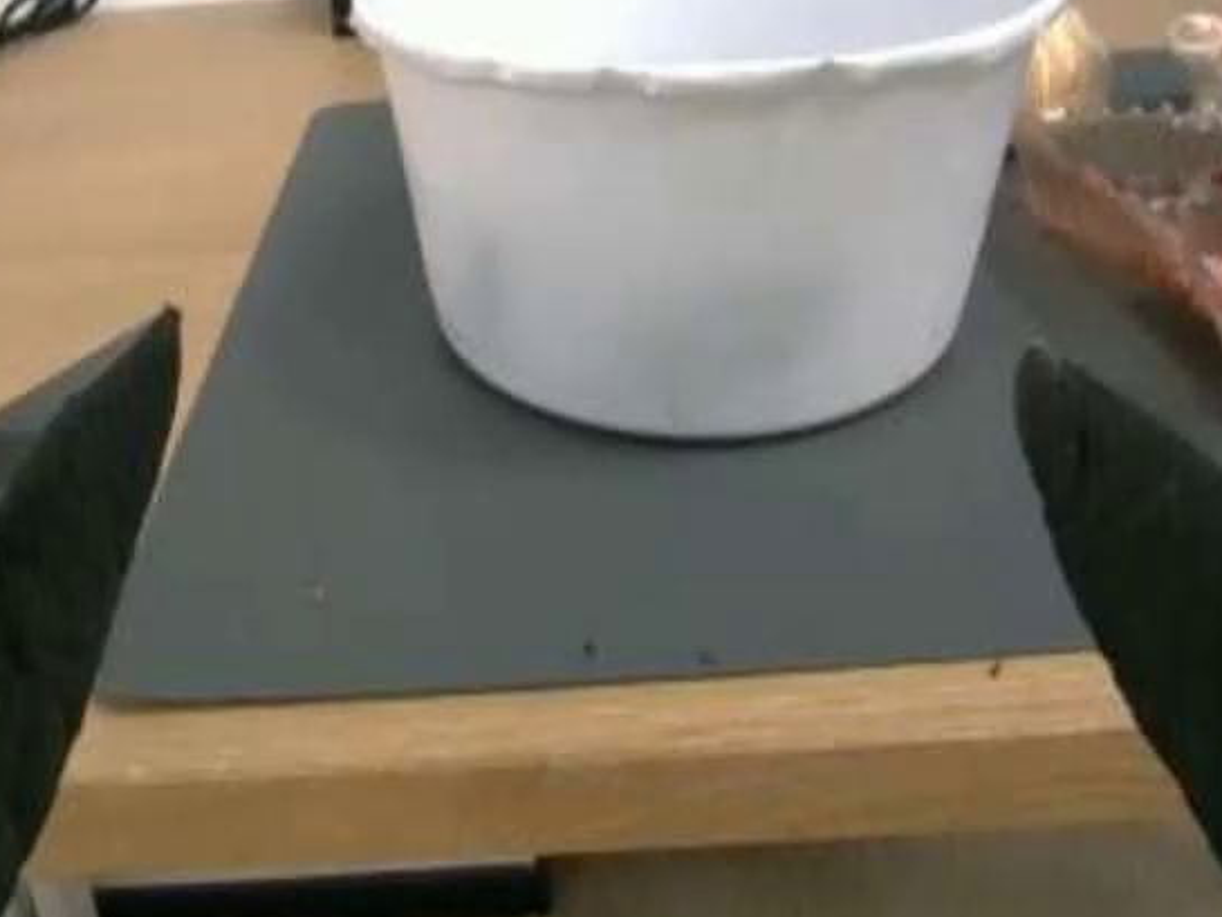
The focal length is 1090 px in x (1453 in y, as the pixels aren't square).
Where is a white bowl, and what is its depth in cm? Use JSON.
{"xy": [709, 122], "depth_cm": 28.3}
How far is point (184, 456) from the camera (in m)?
0.342
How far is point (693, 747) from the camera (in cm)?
24.6
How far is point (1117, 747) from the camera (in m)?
0.242
